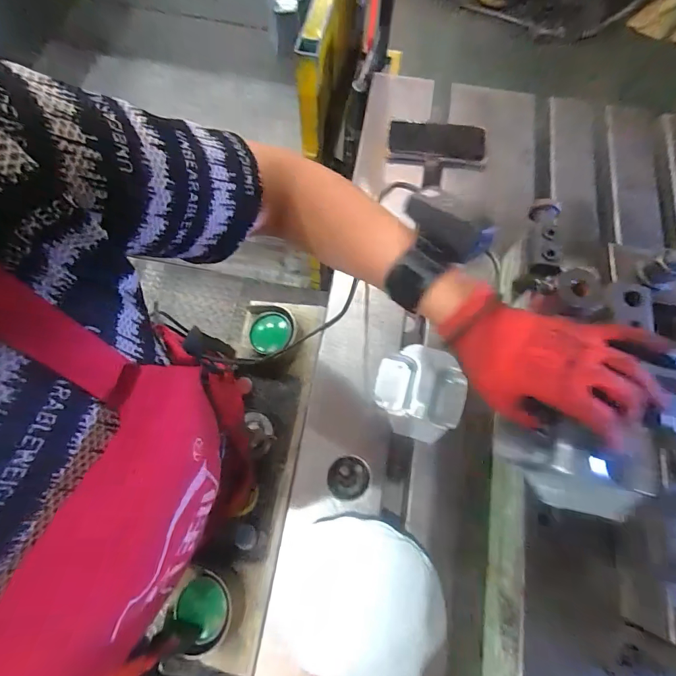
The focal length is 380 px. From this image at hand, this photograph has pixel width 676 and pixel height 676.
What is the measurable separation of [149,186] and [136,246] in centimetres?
4.0

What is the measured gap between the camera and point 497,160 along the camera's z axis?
0.620 metres

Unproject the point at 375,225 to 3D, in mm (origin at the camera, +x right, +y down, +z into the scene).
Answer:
(32, -95, 322)

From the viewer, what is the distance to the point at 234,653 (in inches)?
18.45

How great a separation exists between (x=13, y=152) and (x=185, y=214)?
0.098m

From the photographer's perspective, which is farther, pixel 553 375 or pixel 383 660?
pixel 383 660

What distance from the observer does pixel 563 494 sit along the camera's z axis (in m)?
0.274

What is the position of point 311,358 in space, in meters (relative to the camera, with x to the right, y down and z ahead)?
(-0.042, 0.031, 0.590)

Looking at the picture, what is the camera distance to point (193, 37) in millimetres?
1220

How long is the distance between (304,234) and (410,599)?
1.284 feet

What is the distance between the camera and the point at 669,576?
328mm

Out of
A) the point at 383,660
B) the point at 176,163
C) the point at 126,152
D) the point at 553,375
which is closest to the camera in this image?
the point at 126,152

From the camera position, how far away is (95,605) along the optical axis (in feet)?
0.727

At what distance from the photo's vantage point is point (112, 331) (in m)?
0.205

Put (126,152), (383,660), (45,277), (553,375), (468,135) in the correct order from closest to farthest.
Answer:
(45,277) < (126,152) < (553,375) < (383,660) < (468,135)

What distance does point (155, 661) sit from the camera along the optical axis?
0.429 m

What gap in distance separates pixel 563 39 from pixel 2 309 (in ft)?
9.527

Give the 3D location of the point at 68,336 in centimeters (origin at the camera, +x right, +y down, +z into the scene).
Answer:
(-12.7, -0.1, 17.9)

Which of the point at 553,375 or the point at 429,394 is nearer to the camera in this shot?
the point at 553,375

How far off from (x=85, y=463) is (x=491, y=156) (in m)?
0.677

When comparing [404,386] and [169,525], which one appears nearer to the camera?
[169,525]

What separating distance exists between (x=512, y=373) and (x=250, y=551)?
1.385ft

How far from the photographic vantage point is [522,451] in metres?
0.310
